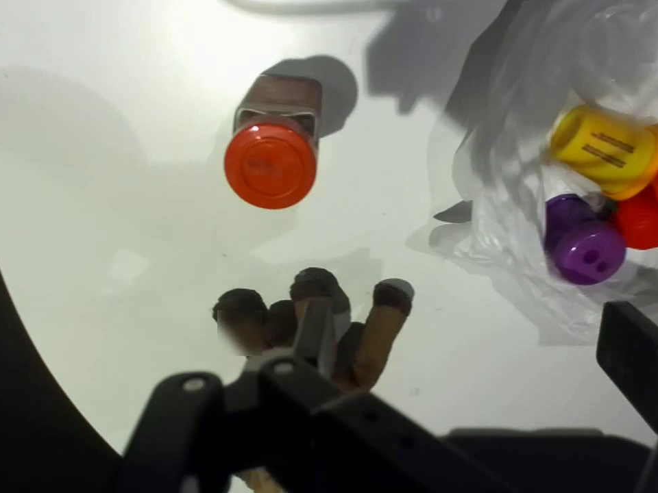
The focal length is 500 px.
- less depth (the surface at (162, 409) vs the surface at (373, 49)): the surface at (162, 409)
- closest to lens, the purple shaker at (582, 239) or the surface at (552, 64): the surface at (552, 64)
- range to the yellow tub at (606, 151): 300 mm
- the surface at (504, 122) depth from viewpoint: 279 mm
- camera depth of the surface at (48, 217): 378 mm
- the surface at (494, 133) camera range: 281 mm
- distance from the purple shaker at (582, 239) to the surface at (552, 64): 117 mm
